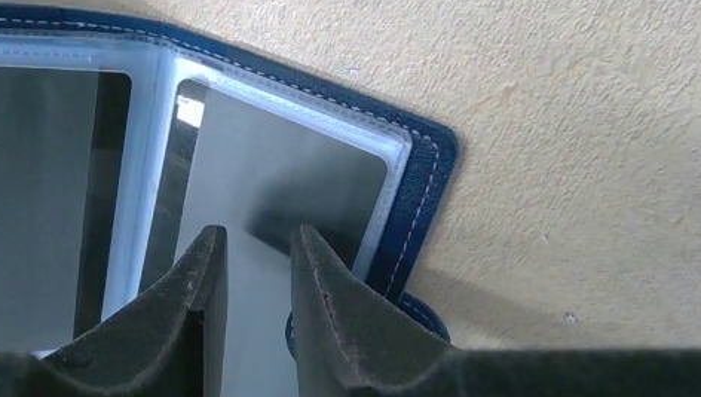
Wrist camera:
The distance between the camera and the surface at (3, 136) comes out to 13.7 cm.
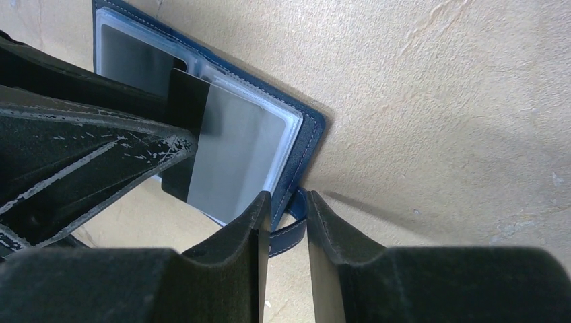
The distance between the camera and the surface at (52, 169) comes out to 11.7 cm.
